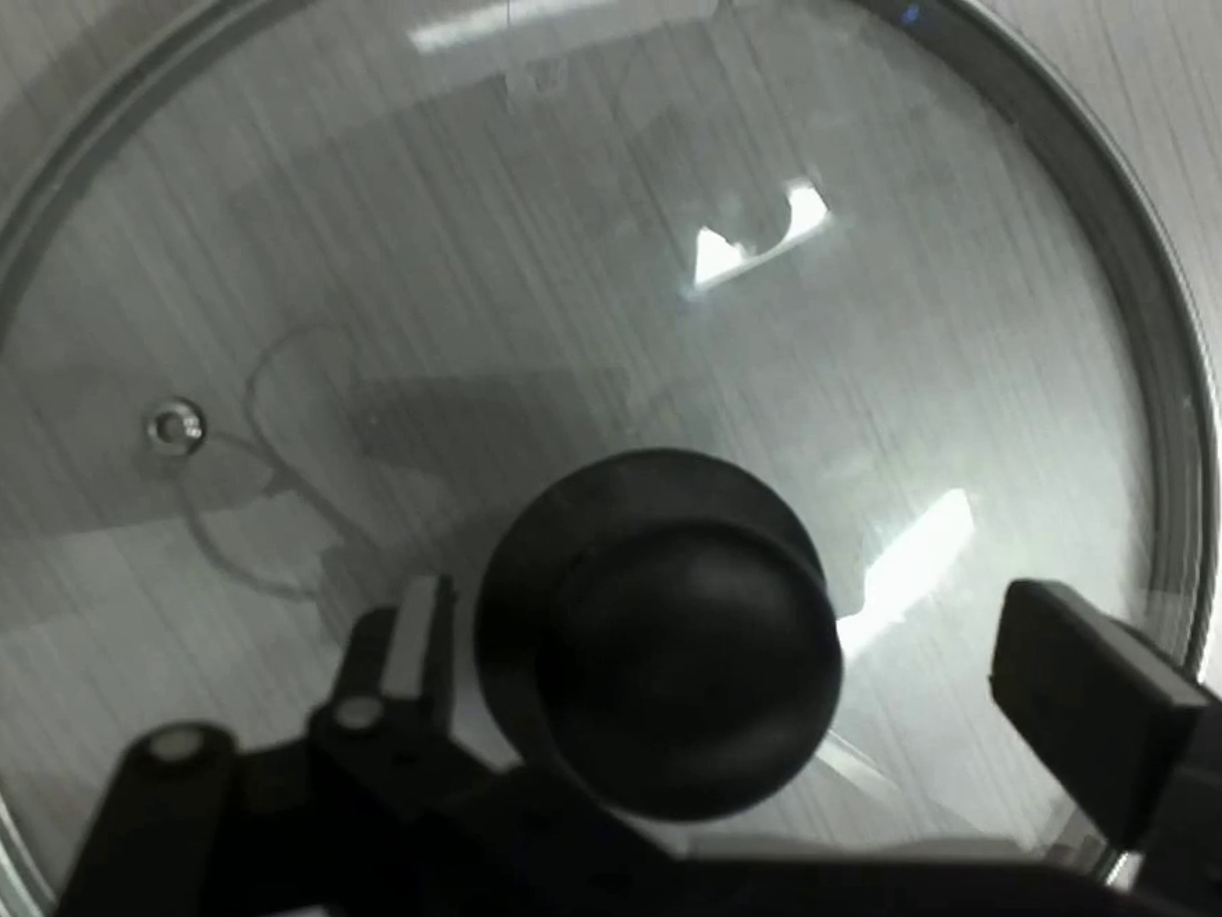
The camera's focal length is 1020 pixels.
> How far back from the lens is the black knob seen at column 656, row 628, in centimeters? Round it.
Approximately 14 centimeters.
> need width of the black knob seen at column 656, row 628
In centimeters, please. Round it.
I'd estimate 5 centimeters.
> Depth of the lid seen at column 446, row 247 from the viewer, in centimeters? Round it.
Somewhere near 19 centimeters.
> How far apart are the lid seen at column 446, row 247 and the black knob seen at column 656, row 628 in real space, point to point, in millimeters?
Approximately 86 millimeters.
